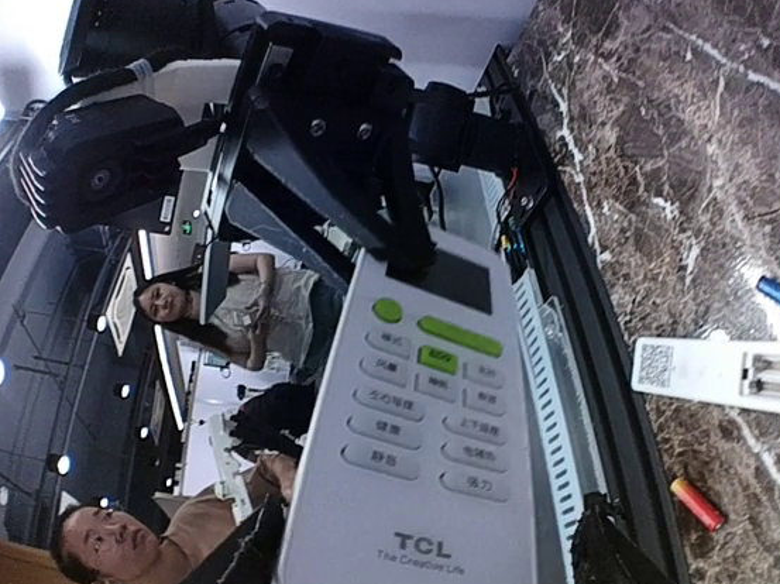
Query: After the red battery at <696, 501> and the white remote control at <409, 528> trade places, the red battery at <696, 501> ends up on which side of where it started in the image, left or right?
Result: left
Query: After exchanging the positions of the white remote control at <409, 528> and the red battery at <696, 501>, would the camera see the red battery at <696, 501> as the more distant of the two?
Result: no
Query: In a depth map where nearer surfaces are rendered brighter, which of the white remote control at <409, 528> or the red battery at <696, 501> would appear brighter?
Result: the white remote control
Query: Scanning the image column by column from left to right, which do you reach first, the red battery at <696, 501> or the white remote control at <409, 528>?
Result: the white remote control
